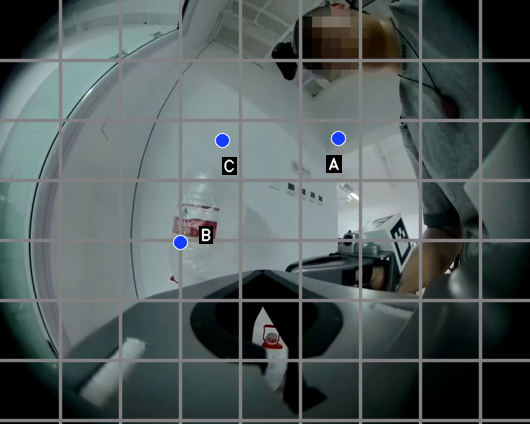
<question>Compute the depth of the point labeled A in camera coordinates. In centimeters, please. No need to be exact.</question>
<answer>around 134 cm</answer>
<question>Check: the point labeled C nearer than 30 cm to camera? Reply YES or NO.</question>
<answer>NO</answer>
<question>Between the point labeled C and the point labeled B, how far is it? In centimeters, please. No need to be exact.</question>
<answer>around 62 cm</answer>
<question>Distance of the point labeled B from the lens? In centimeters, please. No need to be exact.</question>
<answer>around 34 cm</answer>
